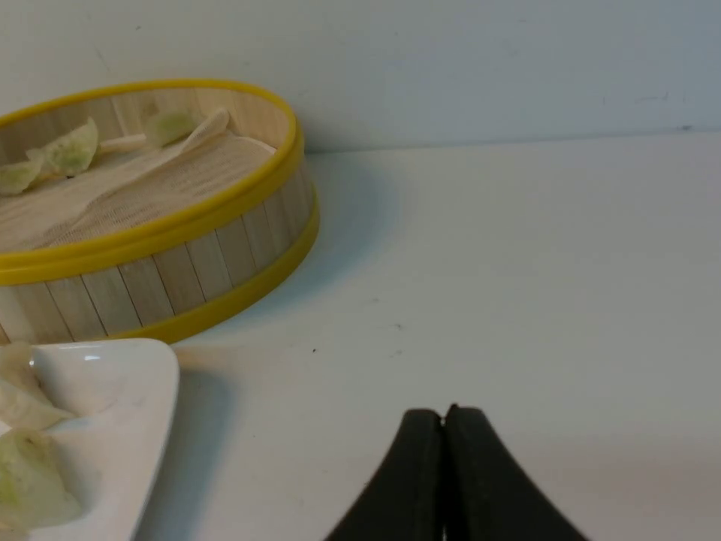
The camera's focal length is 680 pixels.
Prompt: In this picture, how far from the camera is the spot at 574,379?
1) 50.0 centimetres
2) 77.8 centimetres
3) 20.6 centimetres
4) 32.1 centimetres
Response: 4

Prompt: What distance is the plate at 144,406 from the camera at?
1) 177.8 centimetres
2) 103.0 centimetres
3) 59.6 centimetres
4) 34.5 centimetres
Response: 4

Prompt: Looking at this photo, what's the depth of the spot at 96,331?
1) 38.3 centimetres
2) 17.6 centimetres
3) 83.4 centimetres
4) 181.8 centimetres
Response: 1

Prompt: What's the spatial distance between the plate at 144,406 and the spot at 520,104?
1) 22.1 centimetres
2) 13.7 centimetres
3) 57.7 centimetres
4) 35.7 centimetres
Response: 4

